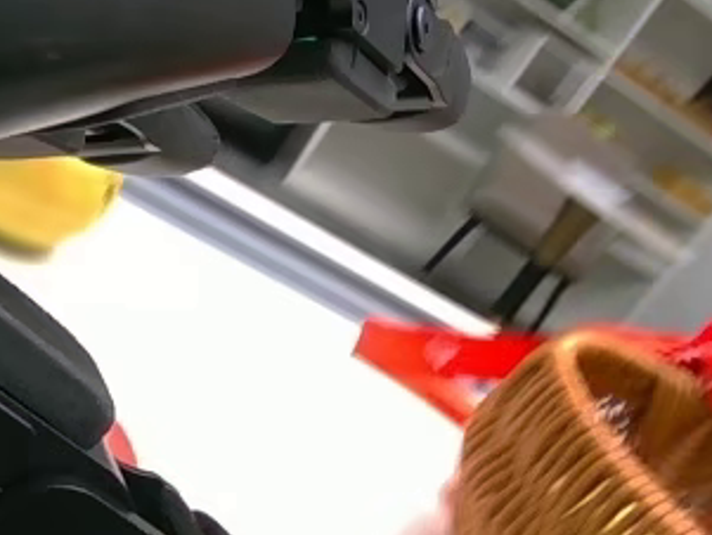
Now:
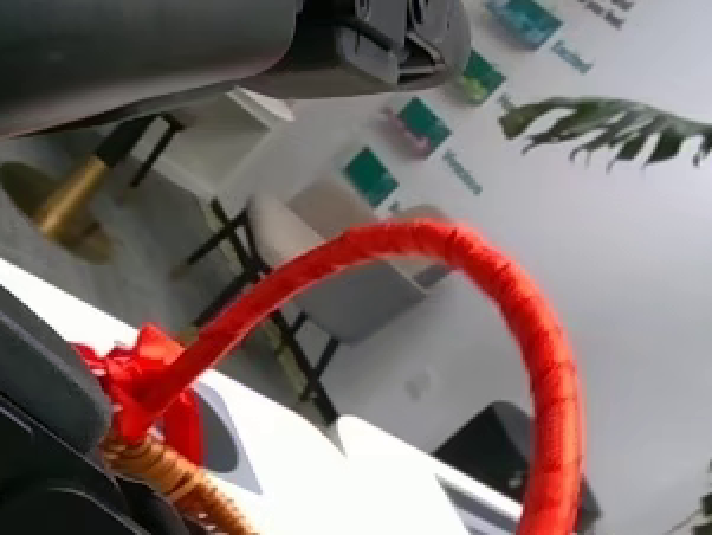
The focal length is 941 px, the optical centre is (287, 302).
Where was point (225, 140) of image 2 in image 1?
[613, 292]
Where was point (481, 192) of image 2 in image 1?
out of view
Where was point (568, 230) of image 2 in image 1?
out of view
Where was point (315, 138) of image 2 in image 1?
out of view
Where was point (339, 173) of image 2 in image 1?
out of view
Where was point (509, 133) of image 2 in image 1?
out of view
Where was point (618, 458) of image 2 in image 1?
out of view
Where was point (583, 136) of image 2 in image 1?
out of view
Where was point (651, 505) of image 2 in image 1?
out of view
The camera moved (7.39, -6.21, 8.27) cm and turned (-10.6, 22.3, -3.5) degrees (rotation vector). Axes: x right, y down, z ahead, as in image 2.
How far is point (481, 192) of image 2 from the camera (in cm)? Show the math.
In image 1: out of view, so can't triangulate
Estimated depth ≈ 333.5 cm
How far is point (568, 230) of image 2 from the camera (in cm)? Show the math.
In image 1: out of view, so can't triangulate
Estimated depth ≈ 304.5 cm
